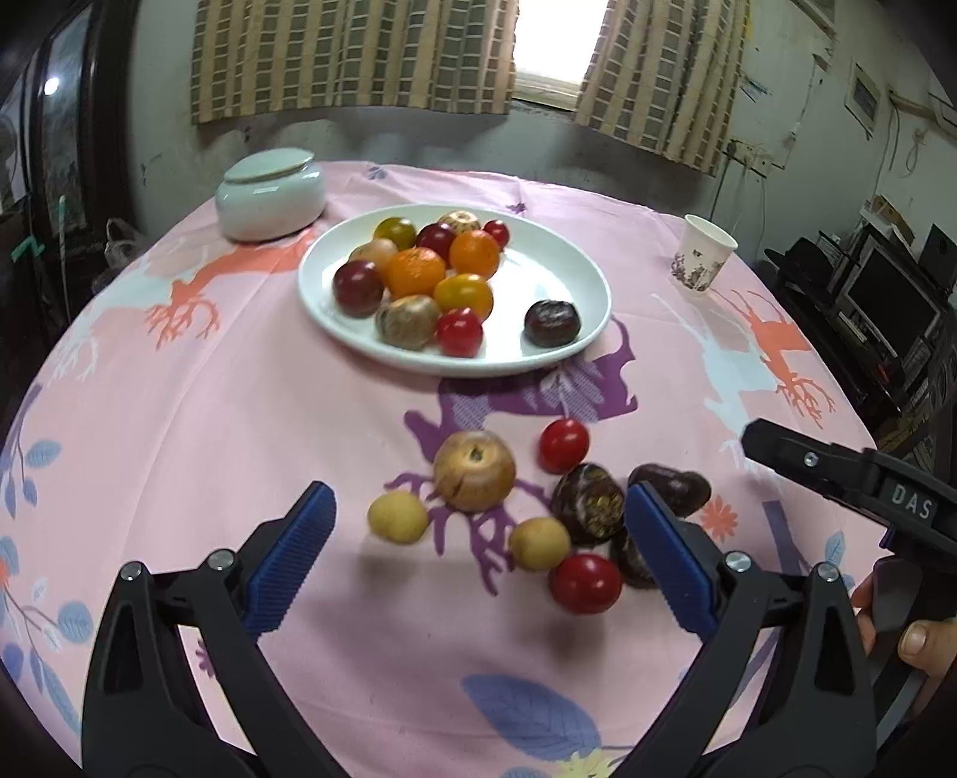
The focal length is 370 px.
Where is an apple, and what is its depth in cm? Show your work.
Location: (474, 471)
Opposite edges: (432, 472), (516, 472)
Size in the image = 516 − 432 = 84 px
Physical size ≈ 4.0 cm
Distance = focal length × physical size / size in the image = 370 × 4.0 / 84 = 17.6 cm
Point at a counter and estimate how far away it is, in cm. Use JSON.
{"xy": [239, 431], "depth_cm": 18.3}
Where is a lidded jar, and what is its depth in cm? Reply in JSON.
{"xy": [270, 194], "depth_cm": 30.2}
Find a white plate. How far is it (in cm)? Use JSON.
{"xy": [562, 263], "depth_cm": 33.9}
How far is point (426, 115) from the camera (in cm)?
80.0
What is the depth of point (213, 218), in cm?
35.7
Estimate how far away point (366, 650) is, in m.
0.123
